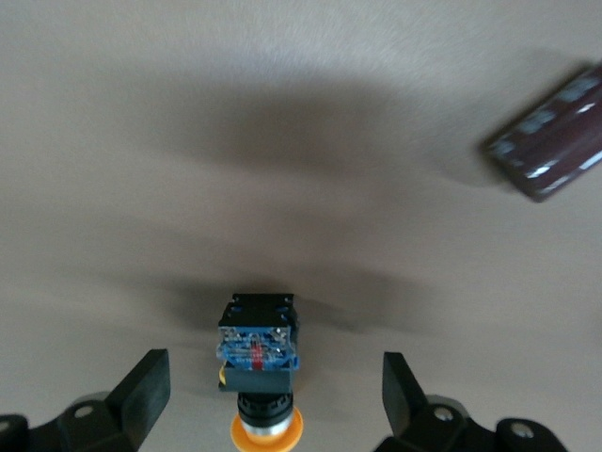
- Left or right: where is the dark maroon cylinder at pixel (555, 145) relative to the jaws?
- right
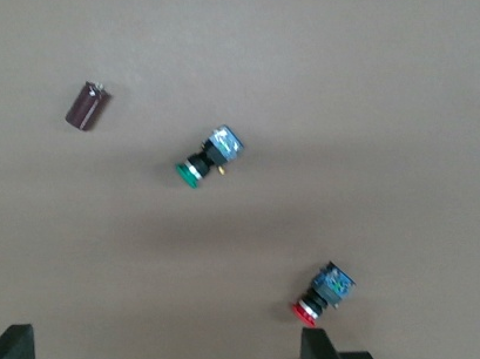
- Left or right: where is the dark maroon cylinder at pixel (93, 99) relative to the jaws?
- left
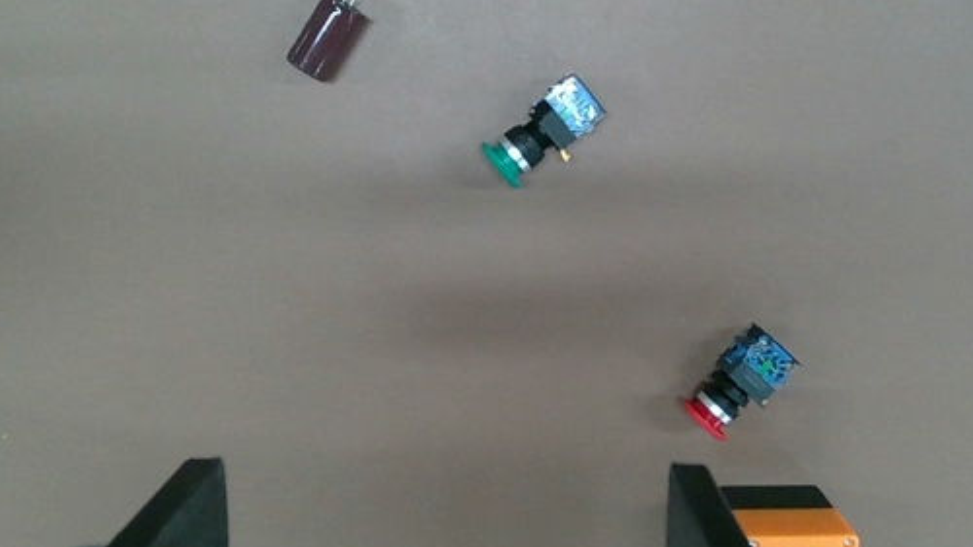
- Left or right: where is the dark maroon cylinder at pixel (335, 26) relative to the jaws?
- left
